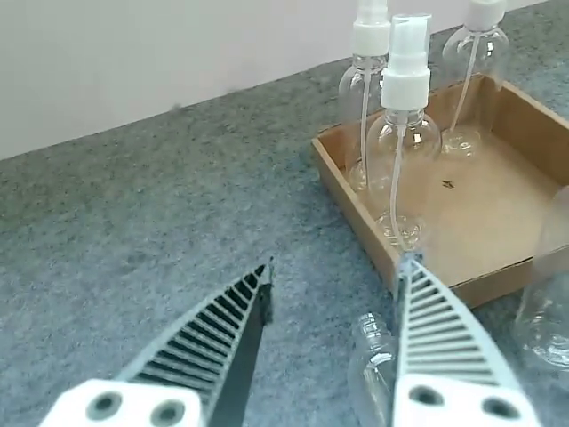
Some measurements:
camera-to-point [95, 342] distance:
27 centimetres
camera-to-point [327, 71] distance:
44 centimetres
point [347, 377] distance from viewpoint:
22 centimetres
point [60, 196] distance from lens:
38 centimetres
point [414, 312] distance from lens:
10 centimetres
dist point [347, 377] to point [95, 342]:
17 centimetres
est. distance point [344, 361] to point [60, 196]:
30 centimetres
sensor-to-point [344, 361] distance:
23 centimetres
